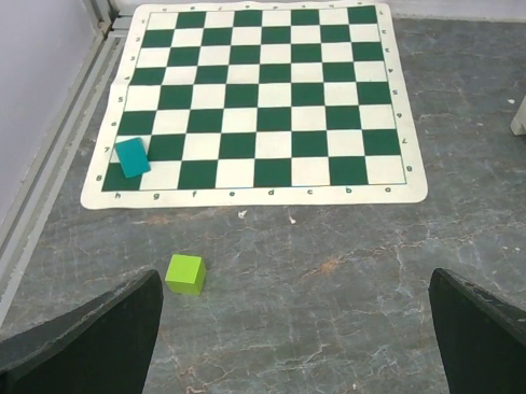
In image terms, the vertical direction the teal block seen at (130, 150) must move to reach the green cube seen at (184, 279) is down.
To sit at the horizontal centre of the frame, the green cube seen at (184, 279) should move right.
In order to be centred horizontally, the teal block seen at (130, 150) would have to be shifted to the right.
